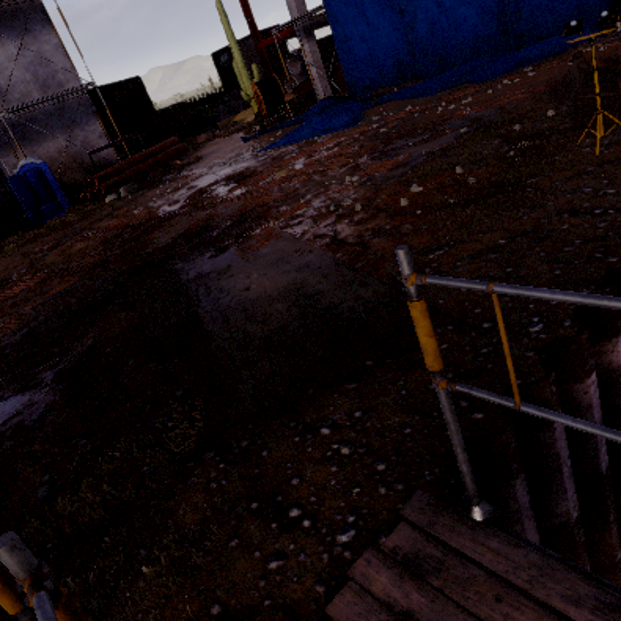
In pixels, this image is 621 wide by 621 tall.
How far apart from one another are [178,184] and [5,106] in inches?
399

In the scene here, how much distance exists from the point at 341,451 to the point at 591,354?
182cm

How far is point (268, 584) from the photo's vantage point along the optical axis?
258cm

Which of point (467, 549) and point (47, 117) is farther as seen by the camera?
point (47, 117)

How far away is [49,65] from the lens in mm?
21467

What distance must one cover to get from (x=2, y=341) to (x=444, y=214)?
688cm

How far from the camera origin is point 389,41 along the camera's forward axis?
63.6 ft

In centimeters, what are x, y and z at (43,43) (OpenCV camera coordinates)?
(-1160, -1166, 2118)

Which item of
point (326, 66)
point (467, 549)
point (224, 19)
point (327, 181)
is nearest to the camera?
point (467, 549)

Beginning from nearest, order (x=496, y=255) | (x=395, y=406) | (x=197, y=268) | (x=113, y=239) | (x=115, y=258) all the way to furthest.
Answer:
(x=395, y=406) < (x=496, y=255) < (x=197, y=268) < (x=115, y=258) < (x=113, y=239)

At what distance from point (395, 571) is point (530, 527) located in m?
1.31

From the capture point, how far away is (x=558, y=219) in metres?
4.90

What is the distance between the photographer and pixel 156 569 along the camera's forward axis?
9.39 ft

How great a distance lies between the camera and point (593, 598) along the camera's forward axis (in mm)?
1968

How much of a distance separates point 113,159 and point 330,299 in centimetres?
2238

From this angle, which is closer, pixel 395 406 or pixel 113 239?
pixel 395 406

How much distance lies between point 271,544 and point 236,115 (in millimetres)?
36419

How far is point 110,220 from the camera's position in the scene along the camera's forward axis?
14.8m

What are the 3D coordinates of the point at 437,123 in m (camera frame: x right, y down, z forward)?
(2.77, -4.10, 10.72)

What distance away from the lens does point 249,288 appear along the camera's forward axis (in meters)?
5.97

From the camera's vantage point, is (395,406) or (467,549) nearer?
(467,549)

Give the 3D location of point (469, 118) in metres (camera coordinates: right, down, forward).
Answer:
(3.30, -4.01, 10.23)

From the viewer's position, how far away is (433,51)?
1828 centimetres
